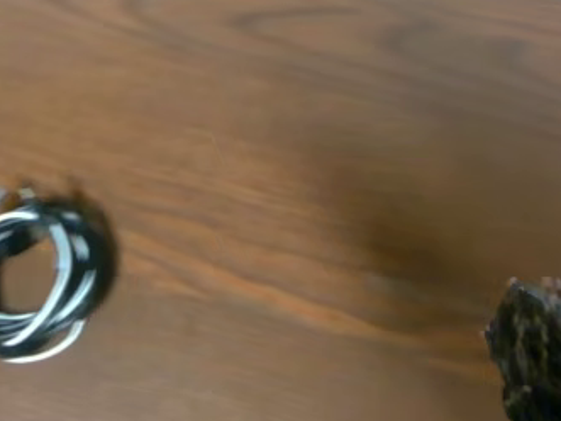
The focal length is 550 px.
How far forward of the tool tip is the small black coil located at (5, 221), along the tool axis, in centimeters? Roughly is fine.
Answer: Roughly 25cm.
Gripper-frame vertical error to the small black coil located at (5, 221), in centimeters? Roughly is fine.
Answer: Down by 14cm.
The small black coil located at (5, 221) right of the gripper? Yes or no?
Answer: no
